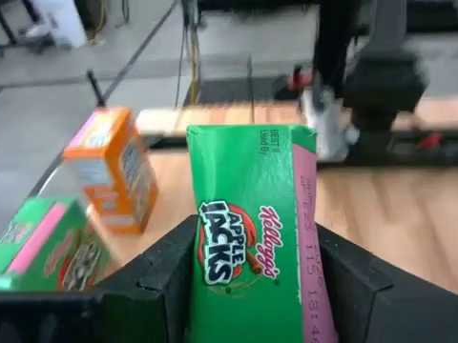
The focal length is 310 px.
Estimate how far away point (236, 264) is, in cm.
7.4
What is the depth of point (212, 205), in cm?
7.9
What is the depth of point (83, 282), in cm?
23.9
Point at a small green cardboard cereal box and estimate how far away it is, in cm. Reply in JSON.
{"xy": [260, 300], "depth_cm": 7.2}
